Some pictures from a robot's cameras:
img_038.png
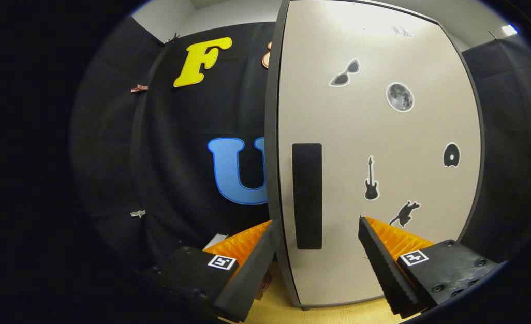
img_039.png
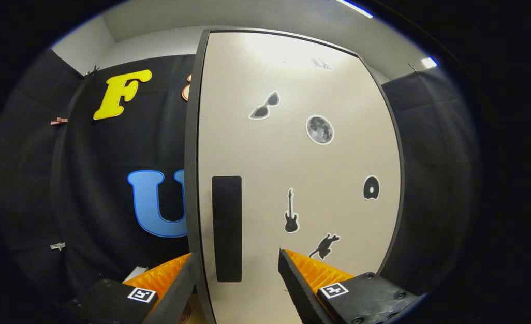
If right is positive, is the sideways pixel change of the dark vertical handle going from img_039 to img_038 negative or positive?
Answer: positive
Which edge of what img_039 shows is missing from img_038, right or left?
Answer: right
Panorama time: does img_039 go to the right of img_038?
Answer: yes
